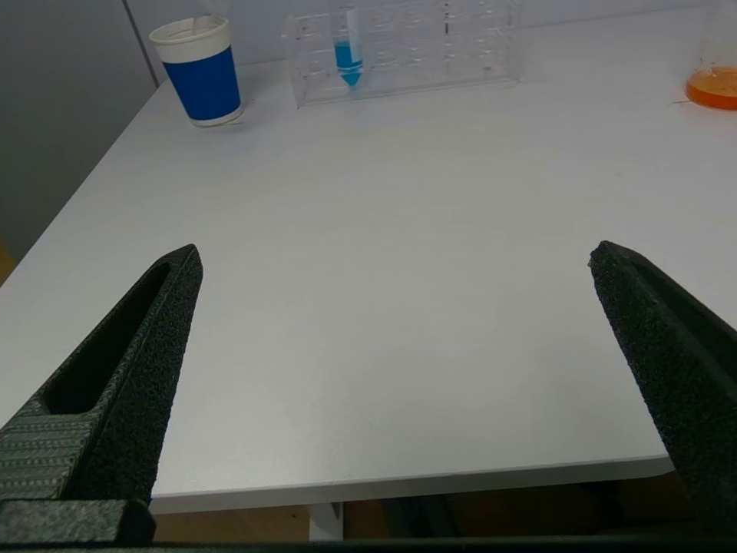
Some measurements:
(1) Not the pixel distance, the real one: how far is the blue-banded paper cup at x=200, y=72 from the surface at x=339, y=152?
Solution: ~16.5 cm
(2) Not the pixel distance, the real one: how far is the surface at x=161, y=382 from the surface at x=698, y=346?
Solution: ~9.7 cm
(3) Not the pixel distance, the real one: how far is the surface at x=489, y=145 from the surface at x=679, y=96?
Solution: ~18.1 cm
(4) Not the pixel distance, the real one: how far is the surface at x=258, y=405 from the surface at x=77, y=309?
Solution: ~16.2 cm
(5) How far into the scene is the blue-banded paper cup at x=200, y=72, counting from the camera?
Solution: ~47.3 cm
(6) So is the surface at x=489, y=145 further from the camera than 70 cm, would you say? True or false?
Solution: false
